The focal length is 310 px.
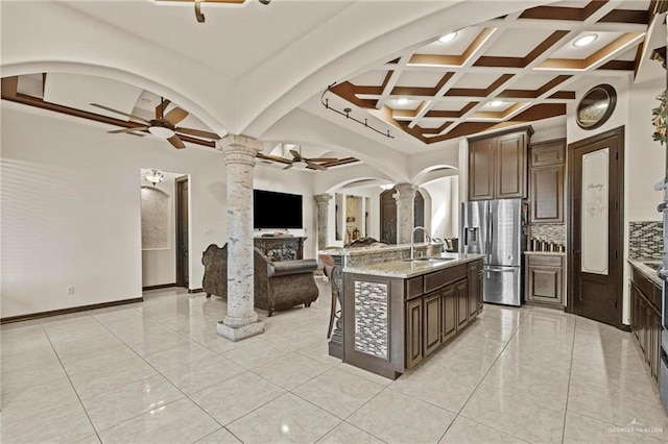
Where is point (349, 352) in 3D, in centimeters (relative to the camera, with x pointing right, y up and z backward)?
(14, -122, -285)

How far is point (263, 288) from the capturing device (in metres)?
4.55

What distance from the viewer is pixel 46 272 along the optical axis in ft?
14.8

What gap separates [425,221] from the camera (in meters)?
12.0

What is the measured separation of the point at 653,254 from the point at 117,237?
7546mm

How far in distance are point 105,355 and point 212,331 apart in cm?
106

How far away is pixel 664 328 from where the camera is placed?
81.4 inches

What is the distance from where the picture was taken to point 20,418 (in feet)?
6.80

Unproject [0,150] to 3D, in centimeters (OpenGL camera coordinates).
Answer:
(-456, 98, -418)

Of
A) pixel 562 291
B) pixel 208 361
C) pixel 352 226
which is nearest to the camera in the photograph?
pixel 208 361

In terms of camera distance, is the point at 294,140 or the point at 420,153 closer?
the point at 294,140

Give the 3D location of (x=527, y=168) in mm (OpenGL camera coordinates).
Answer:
(3109, 863, -4906)

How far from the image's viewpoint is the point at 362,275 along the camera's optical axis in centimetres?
273

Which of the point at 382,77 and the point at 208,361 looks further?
the point at 382,77

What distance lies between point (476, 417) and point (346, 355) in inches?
46.5

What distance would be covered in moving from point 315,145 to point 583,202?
384 cm

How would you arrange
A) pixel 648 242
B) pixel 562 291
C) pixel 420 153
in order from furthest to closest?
pixel 420 153
pixel 562 291
pixel 648 242

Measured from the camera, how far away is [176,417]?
6.75 feet

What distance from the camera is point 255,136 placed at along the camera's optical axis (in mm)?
3654

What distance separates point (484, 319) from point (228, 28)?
4.52 metres

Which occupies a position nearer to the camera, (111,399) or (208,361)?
(111,399)

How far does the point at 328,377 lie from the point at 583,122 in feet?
15.4

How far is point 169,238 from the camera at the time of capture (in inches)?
267
